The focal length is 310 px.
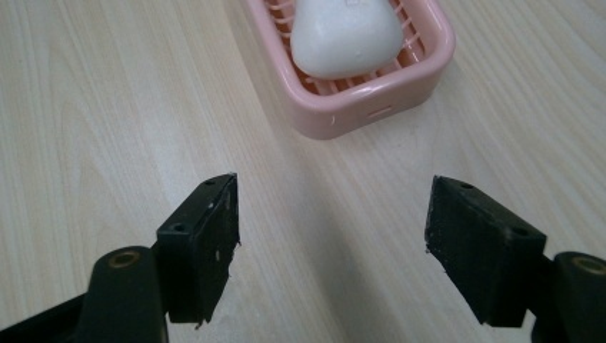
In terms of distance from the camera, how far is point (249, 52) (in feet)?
0.60

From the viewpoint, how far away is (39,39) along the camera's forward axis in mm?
196

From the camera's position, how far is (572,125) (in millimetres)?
167

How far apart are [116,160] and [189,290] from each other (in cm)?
13.4

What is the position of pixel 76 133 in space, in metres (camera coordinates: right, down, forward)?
(-0.130, -0.022, 0.178)

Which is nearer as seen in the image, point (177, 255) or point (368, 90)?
point (177, 255)

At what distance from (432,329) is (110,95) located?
0.708 feet

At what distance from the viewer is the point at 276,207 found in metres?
0.16

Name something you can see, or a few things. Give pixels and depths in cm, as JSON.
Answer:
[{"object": "white soap bar", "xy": [346, 36], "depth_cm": 13.3}]

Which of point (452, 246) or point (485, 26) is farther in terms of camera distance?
point (485, 26)

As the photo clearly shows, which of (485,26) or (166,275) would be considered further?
(485,26)

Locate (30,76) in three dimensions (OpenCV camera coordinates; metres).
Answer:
(-0.167, -0.058, 0.189)

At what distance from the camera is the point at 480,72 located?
0.17m

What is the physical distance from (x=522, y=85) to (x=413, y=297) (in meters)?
0.13

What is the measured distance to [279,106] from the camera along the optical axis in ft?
0.57

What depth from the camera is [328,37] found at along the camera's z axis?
13.3 centimetres

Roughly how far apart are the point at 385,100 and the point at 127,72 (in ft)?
0.50

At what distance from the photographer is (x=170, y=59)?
0.611 ft
